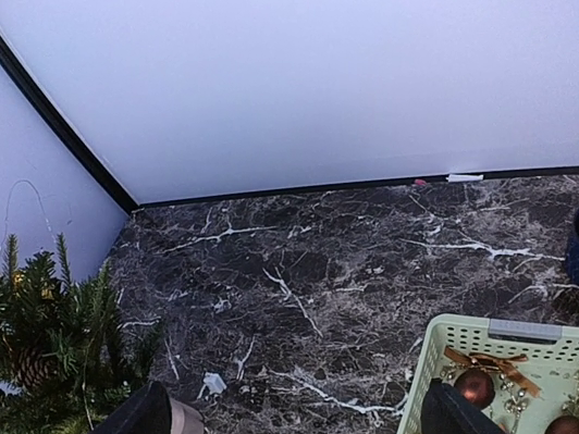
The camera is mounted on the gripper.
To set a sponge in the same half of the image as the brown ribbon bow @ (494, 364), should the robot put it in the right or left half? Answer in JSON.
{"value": "right"}

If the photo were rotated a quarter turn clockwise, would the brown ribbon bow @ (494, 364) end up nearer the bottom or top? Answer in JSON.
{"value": "bottom"}

